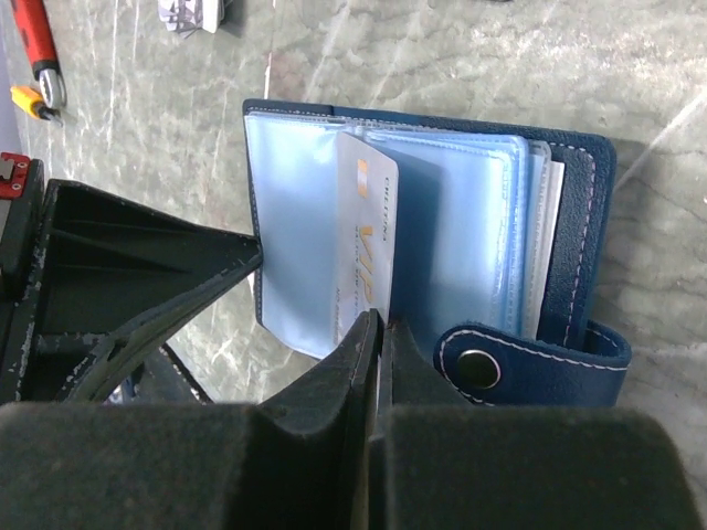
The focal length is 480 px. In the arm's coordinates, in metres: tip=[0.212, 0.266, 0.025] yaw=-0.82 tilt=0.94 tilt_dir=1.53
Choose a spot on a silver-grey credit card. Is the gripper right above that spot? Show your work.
Silver-grey credit card: at (367, 237)
Spot straight below the gripper: (420, 309)
Error right in the image ≈ -0.010 m
Error up in the image ≈ 0.026 m
Image right, in the arm's axes = (cos(yaw), sin(yaw)) = (cos(-0.82), sin(-0.82)) = (0.682, -0.731)
Image up, in the arm's axes = (-sin(yaw), cos(yaw)) = (0.731, 0.682)
Move = error right × image right + error up × image up = -0.010 × (0.682, -0.731) + 0.026 × (0.731, 0.682) = (0.012, 0.025) m
New position = tip + move = (0.212, 0.266) + (0.012, 0.025) = (0.224, 0.291) m
Length of the move = √(0.012² + 0.025²) = 0.028 m
Lined up (within 0.02 m)? 0.028 ≥ 0.02, so no
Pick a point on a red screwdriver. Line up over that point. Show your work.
Red screwdriver: at (37, 44)
Spot straight below the gripper: (420, 309)
Error right in the image ≈ -0.391 m
Error up in the image ≈ 0.129 m
Image right, in the arm's axes = (cos(yaw), sin(yaw)) = (cos(-0.82), sin(-0.82)) = (0.682, -0.731)
Image up, in the arm's axes = (-sin(yaw), cos(yaw)) = (0.731, 0.682)
Move = error right × image right + error up × image up = -0.391 × (0.682, -0.731) + 0.129 × (0.731, 0.682) = (-0.172, 0.374) m
New position = tip + move = (0.212, 0.266) + (-0.172, 0.374) = (0.040, 0.640) m
Length of the move = √((-0.172)² + 0.374²) = 0.412 m
Already lined up (within 0.02 m)? 0.412 ≥ 0.02, so no
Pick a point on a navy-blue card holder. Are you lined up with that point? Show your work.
Navy-blue card holder: at (583, 210)
Spot straight below the gripper: (420, 309)
Error right in the image ≈ 0.057 m
Error up in the image ≈ 0.040 m
Image right, in the arm's axes = (cos(yaw), sin(yaw)) = (cos(-0.82), sin(-0.82)) = (0.682, -0.731)
Image up, in the arm's axes = (-sin(yaw), cos(yaw)) = (0.731, 0.682)
Move = error right × image right + error up × image up = 0.057 × (0.682, -0.731) + 0.040 × (0.731, 0.682) = (0.068, -0.014) m
New position = tip + move = (0.212, 0.266) + (0.068, -0.014) = (0.280, 0.252) m
Length of the move = √(0.068² + (-0.014)²) = 0.069 m
Lined up (within 0.02 m)? 0.069 ≥ 0.02, so no
